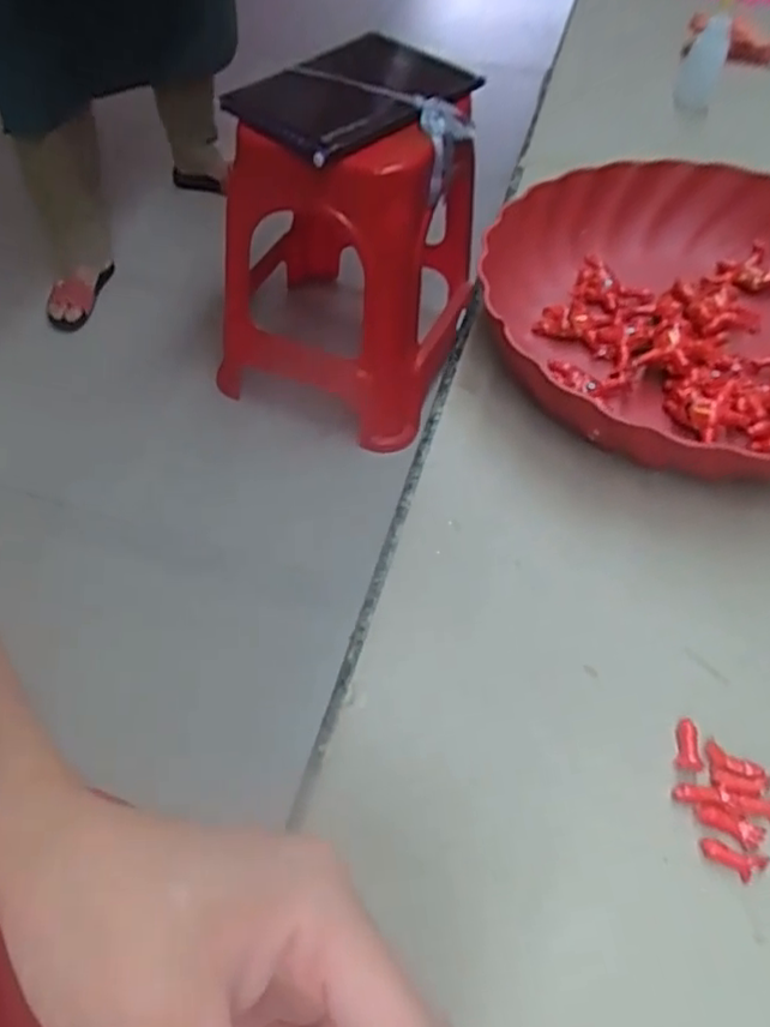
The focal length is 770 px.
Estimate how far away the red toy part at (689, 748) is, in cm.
30.6
